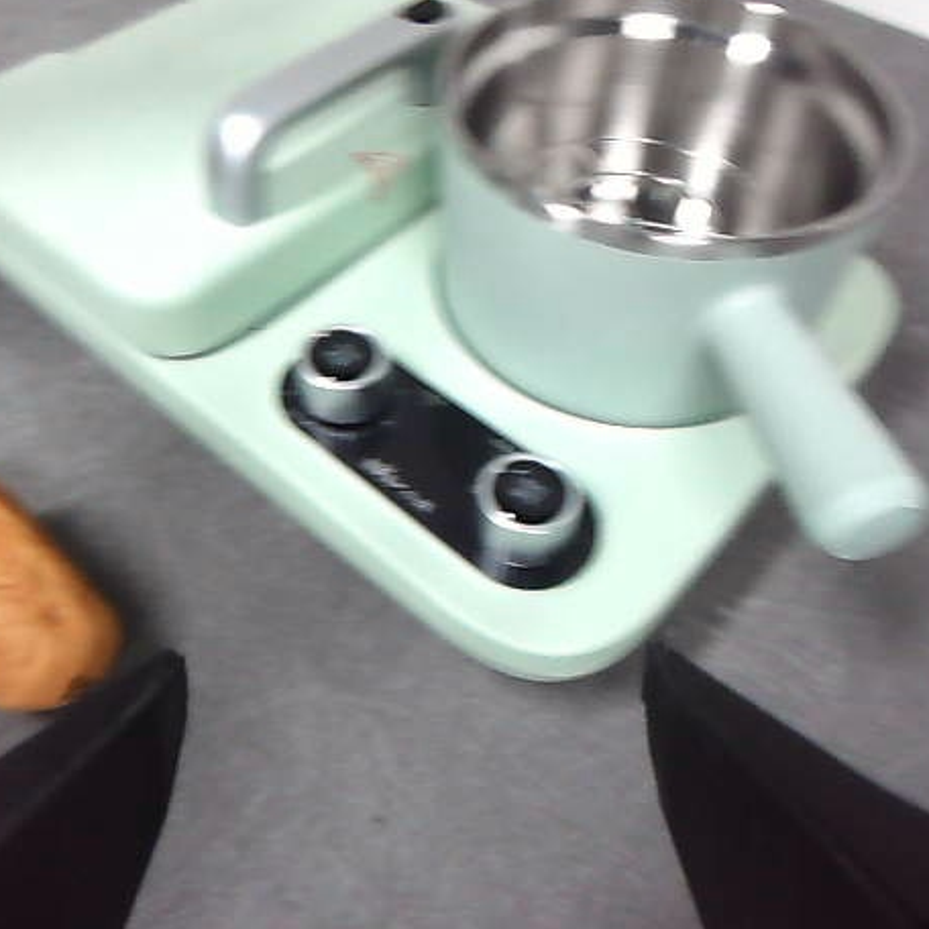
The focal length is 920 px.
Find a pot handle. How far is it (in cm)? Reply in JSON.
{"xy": [856, 496], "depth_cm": 24.2}
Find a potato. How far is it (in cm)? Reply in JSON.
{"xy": [23, 622], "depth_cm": 30.0}
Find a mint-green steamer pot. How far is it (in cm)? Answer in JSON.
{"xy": [671, 164], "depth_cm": 38.1}
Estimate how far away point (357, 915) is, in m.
0.287
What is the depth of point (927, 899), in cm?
6.8
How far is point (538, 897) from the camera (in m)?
0.292
